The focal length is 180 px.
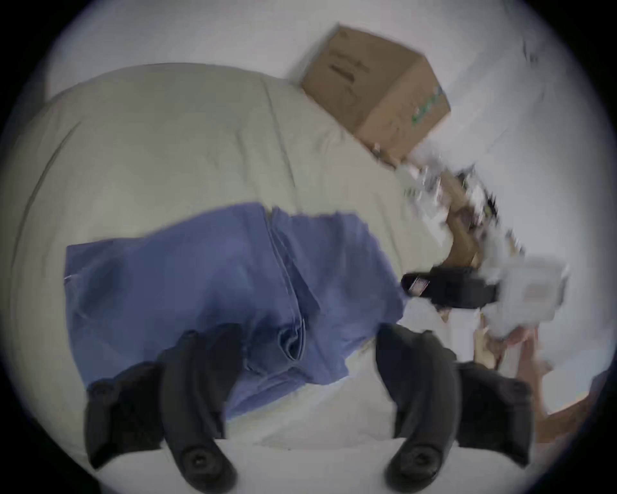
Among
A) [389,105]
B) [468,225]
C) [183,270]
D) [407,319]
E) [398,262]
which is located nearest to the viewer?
[183,270]

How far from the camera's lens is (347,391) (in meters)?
0.177

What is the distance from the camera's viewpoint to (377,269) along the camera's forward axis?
0.249 metres

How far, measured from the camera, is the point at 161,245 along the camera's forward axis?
5.45 inches

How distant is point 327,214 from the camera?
300mm

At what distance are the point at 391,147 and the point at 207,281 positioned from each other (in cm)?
103.7

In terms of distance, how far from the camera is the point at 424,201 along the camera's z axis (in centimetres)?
62.7

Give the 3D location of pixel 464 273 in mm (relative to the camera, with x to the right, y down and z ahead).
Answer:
(179, 29, 159)

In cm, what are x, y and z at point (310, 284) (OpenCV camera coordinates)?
(0.2, 4.0, 20.0)

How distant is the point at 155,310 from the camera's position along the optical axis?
11.4cm

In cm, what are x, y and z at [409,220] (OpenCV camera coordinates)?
(32.5, -8.9, 52.7)

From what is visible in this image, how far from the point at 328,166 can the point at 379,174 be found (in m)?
0.276

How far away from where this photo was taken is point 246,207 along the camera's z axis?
0.670 feet

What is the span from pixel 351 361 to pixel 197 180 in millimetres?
306

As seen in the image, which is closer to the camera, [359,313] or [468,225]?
[359,313]

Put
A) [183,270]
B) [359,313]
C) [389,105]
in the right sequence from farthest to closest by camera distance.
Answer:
[389,105]
[359,313]
[183,270]

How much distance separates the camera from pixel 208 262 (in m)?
0.156

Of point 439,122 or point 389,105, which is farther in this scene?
point 439,122

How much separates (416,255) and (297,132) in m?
0.449

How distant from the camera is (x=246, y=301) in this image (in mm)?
159

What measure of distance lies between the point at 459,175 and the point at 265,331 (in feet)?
9.055

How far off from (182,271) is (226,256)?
0.045 m
